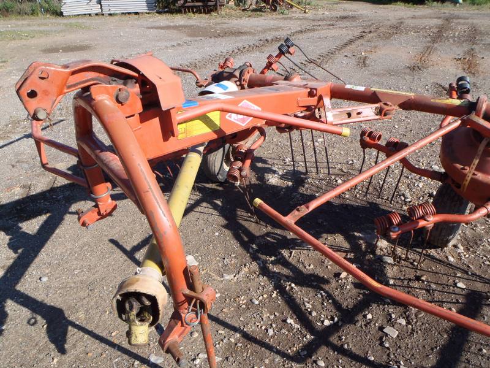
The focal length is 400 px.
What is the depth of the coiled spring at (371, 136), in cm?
210.0
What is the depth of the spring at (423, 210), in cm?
180.0
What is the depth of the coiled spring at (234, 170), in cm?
210.0
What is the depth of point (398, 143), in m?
2.007
